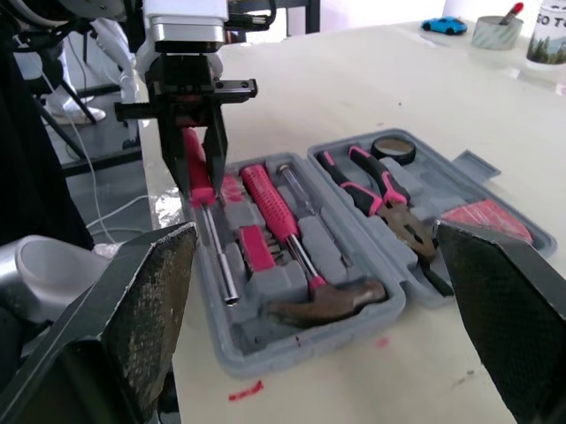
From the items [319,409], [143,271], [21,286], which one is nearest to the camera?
[143,271]

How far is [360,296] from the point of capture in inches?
8.82

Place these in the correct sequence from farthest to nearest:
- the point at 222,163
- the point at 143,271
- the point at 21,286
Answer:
the point at 21,286
the point at 222,163
the point at 143,271

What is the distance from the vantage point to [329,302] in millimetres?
220

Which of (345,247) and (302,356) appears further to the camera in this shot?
(345,247)

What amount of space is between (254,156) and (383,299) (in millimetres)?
219

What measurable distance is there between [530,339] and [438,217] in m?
0.231

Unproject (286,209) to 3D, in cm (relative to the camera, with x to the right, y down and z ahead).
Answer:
(0.2, -0.1, 28.9)

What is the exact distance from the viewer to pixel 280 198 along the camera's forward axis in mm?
303

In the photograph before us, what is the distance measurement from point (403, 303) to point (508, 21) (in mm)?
649

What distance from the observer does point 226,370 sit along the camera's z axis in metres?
0.197

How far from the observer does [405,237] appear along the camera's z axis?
262 millimetres

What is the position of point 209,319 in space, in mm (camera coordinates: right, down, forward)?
(-48, 70, 221)

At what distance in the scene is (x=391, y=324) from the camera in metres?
0.223

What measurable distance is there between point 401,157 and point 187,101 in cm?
21.0

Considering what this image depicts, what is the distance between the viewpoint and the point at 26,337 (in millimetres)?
314

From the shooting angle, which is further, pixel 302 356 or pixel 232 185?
pixel 232 185

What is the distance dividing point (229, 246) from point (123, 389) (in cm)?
20.4

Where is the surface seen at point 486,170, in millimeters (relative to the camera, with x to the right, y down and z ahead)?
(182, -36, 307)

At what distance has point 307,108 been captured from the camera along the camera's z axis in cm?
46.8

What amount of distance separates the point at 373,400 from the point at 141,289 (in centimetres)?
17.1

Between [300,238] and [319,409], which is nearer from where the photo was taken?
[319,409]

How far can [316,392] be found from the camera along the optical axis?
7.63 inches
